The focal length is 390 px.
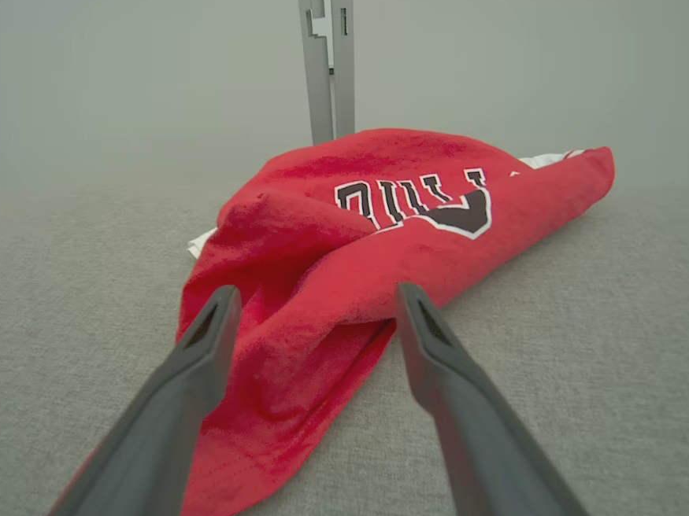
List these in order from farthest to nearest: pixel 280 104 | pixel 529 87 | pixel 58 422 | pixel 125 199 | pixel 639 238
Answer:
pixel 280 104, pixel 529 87, pixel 125 199, pixel 639 238, pixel 58 422

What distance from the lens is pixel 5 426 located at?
17.7 centimetres

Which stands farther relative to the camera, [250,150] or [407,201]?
[250,150]

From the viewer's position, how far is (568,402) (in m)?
0.19

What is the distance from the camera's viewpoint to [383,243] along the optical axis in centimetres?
19.3

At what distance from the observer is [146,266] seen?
0.913 feet

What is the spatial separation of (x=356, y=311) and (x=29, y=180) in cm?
102.4

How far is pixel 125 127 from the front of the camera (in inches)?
28.70

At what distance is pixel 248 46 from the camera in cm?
62.0

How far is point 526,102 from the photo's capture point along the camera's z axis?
612 millimetres

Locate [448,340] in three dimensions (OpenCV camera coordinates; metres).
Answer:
(0.023, 0.018, 0.089)

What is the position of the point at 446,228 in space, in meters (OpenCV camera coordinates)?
(0.052, -0.015, 0.207)

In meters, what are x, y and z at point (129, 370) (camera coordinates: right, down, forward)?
(-0.118, 0.062, 0.202)

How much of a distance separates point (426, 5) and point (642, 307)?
502 mm

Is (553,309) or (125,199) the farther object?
(125,199)

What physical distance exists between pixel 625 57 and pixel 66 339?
727 millimetres

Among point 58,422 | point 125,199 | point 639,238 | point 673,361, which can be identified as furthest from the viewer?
point 125,199

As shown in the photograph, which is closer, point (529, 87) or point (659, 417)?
point (659, 417)

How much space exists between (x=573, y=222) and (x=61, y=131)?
91.3 cm

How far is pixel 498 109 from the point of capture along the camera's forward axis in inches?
24.51

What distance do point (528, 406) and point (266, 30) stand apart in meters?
0.63

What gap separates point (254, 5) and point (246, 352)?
0.62 m

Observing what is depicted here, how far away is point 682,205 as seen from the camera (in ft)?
1.12
